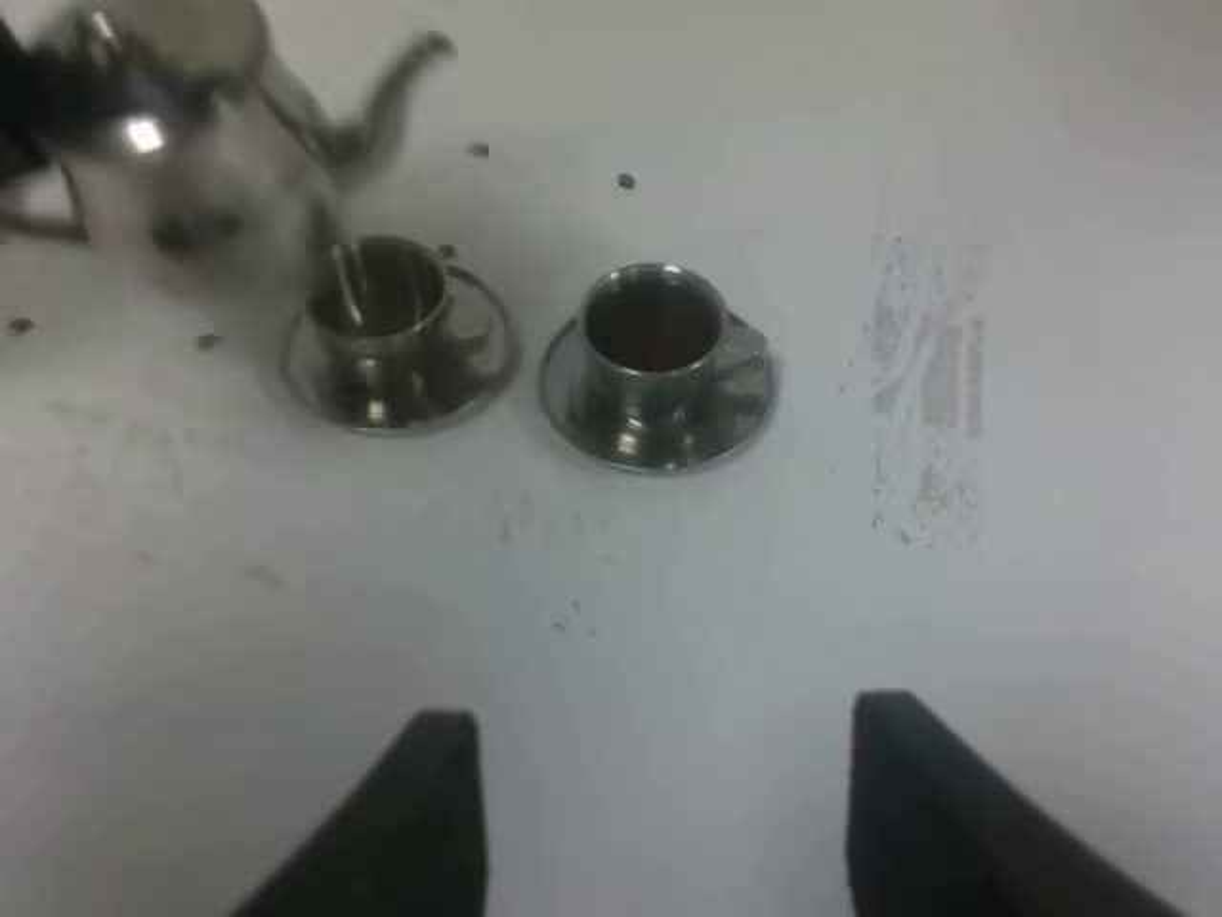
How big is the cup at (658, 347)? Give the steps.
Real size ≈ 6.4 cm
Endpoints: (595, 284), (713, 402)
Size in pixels = sqrt((713 - 595)^2 + (402 - 284)^2) = 167 px
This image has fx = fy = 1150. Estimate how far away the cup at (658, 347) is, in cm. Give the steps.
Depth = focal length * real size / size in pixels = 1150 * 6.4 / 167 = 44.1 cm
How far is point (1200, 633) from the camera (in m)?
0.401
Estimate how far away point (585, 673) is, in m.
0.389
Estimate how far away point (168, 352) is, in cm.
47.7
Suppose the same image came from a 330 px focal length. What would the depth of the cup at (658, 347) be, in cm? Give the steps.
Depth = focal length * real size / size in pixels = 330 * 6.4 / 167 = 12.6 cm
